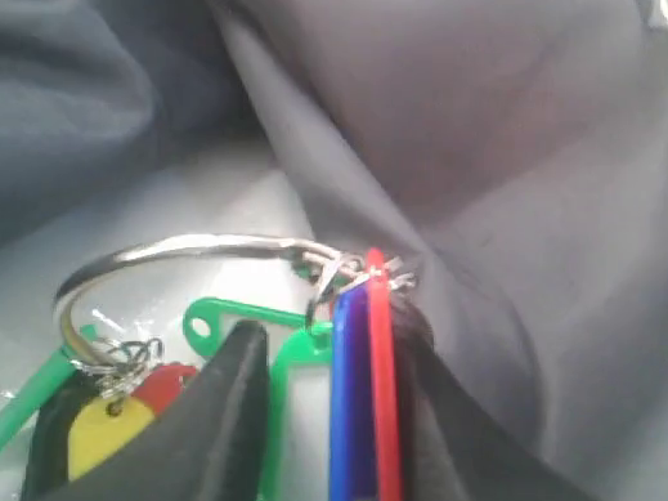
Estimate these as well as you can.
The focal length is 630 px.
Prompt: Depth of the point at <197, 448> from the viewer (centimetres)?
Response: Approx. 7.7 cm

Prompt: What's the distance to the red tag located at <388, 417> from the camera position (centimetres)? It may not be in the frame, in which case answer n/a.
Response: Approx. 9.2 cm

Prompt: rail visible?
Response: Nope

